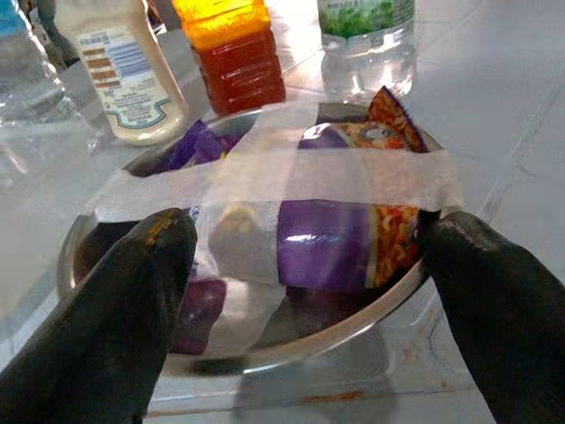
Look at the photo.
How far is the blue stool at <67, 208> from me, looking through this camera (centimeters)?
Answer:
Not found.
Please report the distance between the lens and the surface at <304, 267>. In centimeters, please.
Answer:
11.5
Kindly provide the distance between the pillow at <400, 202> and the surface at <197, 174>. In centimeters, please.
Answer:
Pillow not visible.
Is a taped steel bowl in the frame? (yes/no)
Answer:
Yes.
